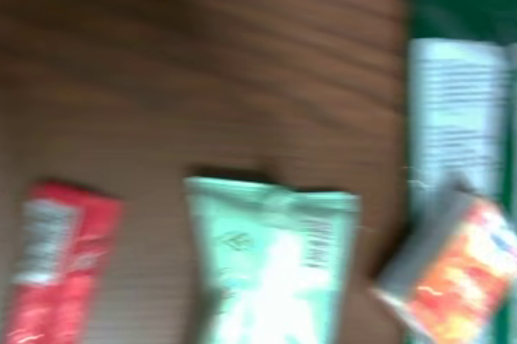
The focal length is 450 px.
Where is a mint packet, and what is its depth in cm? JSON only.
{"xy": [276, 232], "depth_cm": 19.8}
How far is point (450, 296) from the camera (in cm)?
22.3
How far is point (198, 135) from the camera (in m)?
0.206
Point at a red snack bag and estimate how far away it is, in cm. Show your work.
Position in the image: (72, 216)
Edge pixels: (17, 273), (92, 293)
Apparent size = √((92 − 17)² + (293 − 273)²) = 78 px
Actual size ≈ 3.1 cm
Depth = focal length × actual size ÷ apparent size = 450 × 3.1 ÷ 78 = 17.9 cm
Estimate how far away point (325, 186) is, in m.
0.232
